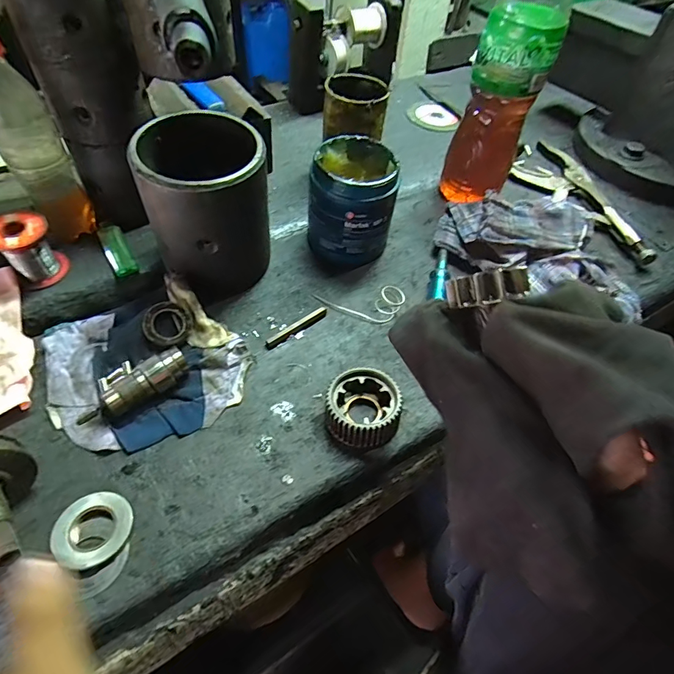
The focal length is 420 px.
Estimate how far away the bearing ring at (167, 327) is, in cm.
38.0
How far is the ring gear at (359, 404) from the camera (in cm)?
35.4
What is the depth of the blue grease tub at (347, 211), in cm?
45.8
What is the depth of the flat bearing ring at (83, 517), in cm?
29.8
